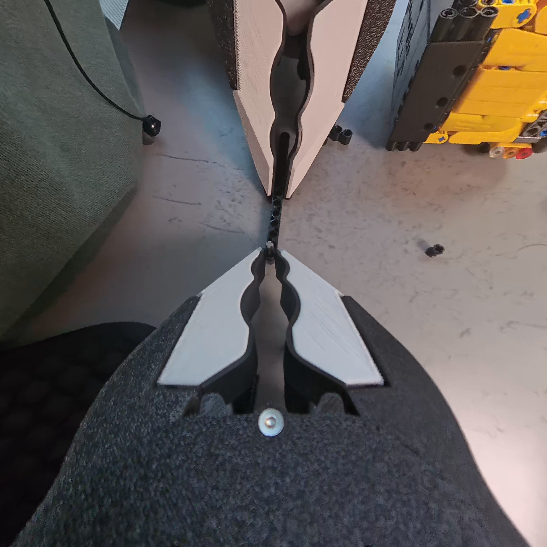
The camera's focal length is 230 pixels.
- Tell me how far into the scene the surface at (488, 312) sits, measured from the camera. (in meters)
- Approx. 0.151m
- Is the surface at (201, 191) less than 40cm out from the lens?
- Yes
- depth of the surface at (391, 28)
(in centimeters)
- Approx. 20.7cm
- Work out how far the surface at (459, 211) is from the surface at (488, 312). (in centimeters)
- Approx. 7.3cm
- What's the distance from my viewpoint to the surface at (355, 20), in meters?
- Approx. 0.115m
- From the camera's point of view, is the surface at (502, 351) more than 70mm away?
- Yes
